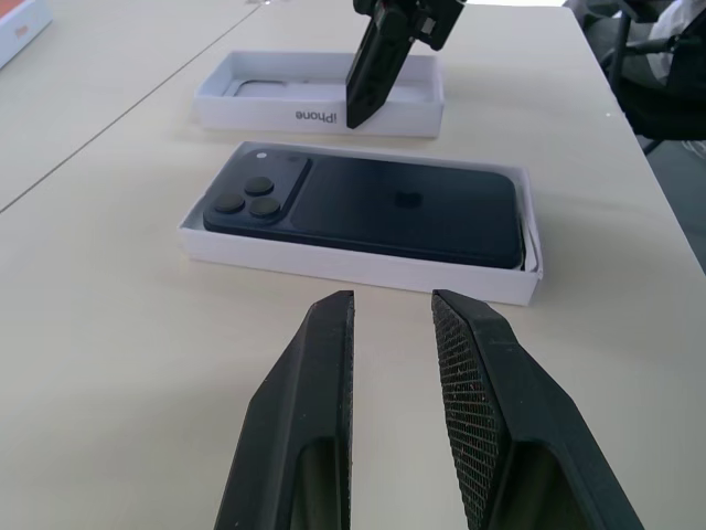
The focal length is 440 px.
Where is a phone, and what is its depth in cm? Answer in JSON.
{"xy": [393, 209], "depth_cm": 21.2}
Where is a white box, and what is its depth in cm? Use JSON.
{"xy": [244, 85], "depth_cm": 36.4}
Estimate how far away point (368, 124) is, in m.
0.302
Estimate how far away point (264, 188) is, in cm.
22.0
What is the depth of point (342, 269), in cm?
20.5
